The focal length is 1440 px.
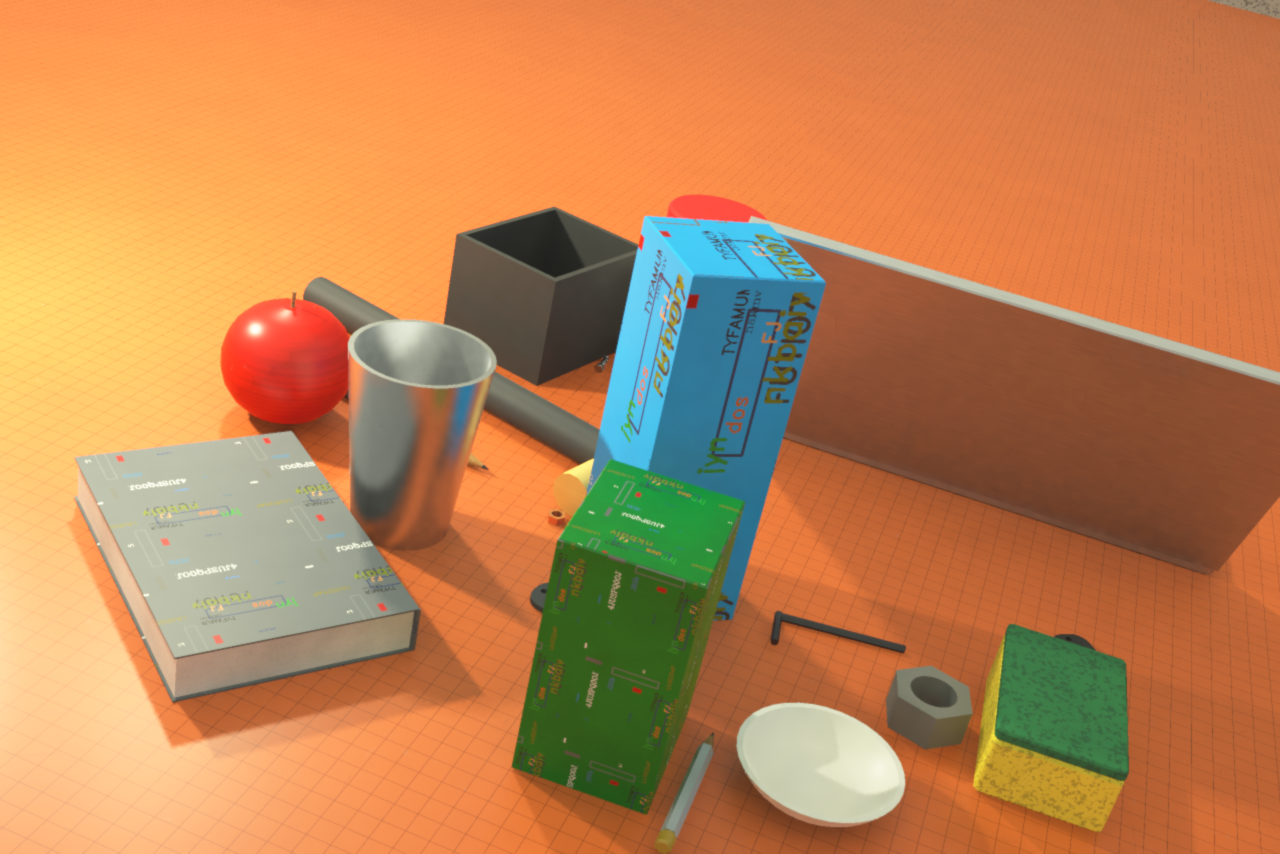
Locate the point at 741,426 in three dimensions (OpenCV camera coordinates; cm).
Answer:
(5.1, 0.0, 72.6)

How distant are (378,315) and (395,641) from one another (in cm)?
33.1

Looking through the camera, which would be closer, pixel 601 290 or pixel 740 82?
pixel 601 290

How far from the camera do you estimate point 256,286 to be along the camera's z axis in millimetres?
1041

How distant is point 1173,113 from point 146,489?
1.833 meters

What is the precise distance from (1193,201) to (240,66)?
1117mm

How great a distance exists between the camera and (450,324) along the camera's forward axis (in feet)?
3.351

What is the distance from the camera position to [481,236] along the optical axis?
101.0cm

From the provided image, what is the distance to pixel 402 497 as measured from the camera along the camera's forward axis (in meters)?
0.769

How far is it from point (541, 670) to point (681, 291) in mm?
190

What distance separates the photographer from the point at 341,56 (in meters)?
1.579

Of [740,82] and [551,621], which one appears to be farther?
[740,82]

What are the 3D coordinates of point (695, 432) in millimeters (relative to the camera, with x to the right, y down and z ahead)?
(28, 3, 719)

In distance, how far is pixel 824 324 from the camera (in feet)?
2.853

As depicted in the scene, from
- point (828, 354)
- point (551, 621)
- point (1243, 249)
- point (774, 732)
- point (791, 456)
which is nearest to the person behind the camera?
point (551, 621)

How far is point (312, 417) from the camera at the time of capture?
867 millimetres

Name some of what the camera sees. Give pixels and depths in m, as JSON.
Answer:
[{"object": "book", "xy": [240, 563], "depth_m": 0.709}, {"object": "cup", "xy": [412, 426], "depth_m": 0.743}]

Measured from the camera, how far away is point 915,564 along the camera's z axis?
34.79 inches
